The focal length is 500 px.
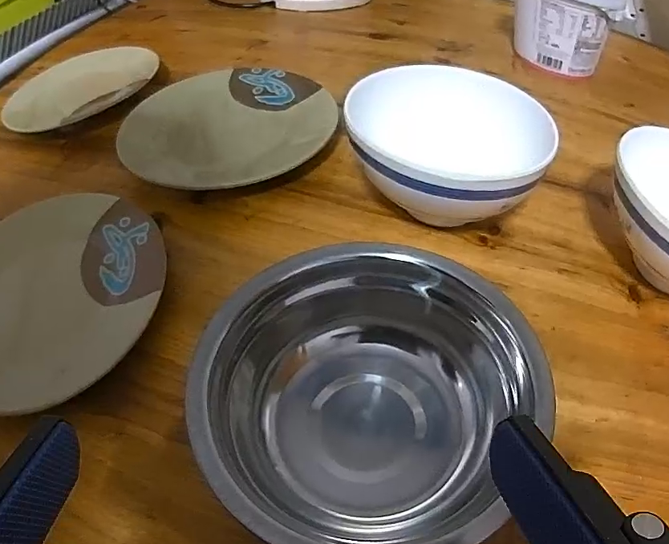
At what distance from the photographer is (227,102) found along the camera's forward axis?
34.4cm

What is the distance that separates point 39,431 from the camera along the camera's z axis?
8.7 centimetres

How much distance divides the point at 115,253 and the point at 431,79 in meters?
0.207

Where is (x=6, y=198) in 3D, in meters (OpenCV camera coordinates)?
(-0.234, -0.054, 0.296)

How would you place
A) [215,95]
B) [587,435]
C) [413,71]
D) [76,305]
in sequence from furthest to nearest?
[215,95]
[413,71]
[76,305]
[587,435]

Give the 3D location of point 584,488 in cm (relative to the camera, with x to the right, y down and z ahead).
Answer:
(4.9, 4.0, 7.9)

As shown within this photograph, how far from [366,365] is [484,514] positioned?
3.48 inches

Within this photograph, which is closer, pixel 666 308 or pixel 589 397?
pixel 589 397

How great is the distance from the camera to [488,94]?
10.48 inches

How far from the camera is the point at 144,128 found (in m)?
0.317

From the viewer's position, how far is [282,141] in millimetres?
307

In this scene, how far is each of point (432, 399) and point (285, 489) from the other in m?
0.071

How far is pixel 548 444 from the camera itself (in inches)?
3.72

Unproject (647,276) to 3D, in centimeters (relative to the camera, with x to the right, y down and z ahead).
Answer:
(17.8, 0.2, 23.9)

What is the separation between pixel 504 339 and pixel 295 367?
0.086 meters

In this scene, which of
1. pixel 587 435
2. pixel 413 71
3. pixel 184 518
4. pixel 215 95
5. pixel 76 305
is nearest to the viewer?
pixel 184 518

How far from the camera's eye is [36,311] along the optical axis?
0.744 ft

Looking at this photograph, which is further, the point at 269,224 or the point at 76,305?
the point at 269,224

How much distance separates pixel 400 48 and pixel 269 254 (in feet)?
0.930

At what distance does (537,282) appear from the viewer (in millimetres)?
244

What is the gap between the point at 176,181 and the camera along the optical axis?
0.897 feet

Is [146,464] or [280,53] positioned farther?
[280,53]

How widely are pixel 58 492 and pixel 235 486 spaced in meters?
0.064
